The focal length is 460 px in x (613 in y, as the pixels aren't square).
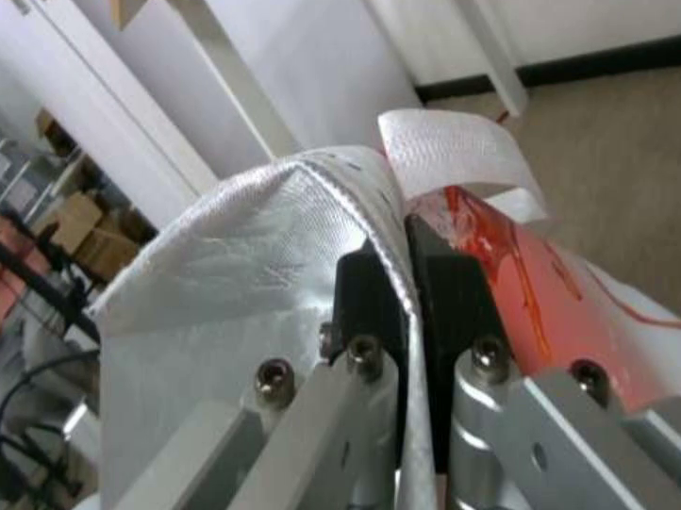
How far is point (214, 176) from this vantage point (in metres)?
1.155

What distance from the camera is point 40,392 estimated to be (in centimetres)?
176.3

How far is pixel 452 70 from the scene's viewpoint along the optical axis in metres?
1.355

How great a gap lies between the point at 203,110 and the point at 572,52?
0.934m

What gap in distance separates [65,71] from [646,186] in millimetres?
1170

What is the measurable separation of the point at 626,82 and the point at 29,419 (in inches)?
82.40

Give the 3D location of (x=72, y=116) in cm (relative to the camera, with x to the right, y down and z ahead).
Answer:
(-68.2, -26.6, 117.7)

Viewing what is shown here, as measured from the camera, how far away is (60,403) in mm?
1809

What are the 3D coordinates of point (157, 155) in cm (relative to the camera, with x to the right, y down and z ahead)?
(-43.4, -17.9, 109.6)

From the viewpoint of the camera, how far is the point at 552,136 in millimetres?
992

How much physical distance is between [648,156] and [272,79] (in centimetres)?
94.5

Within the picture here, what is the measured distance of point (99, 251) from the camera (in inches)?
131.16

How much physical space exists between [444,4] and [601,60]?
419 millimetres

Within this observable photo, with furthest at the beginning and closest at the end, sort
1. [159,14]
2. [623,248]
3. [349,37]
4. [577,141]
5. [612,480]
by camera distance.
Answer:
[349,37]
[159,14]
[577,141]
[623,248]
[612,480]

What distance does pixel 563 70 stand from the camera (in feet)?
3.405

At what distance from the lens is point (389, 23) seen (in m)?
1.423

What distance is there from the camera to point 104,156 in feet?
4.134

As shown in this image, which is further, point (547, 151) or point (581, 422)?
point (547, 151)

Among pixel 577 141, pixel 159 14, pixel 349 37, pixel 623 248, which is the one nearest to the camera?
pixel 623 248

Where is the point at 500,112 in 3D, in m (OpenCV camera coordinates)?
(0.429, -0.286, 1.191)

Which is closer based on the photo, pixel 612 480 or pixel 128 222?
pixel 612 480

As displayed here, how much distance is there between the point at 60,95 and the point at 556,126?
118.6 centimetres

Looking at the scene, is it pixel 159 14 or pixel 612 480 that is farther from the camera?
pixel 159 14
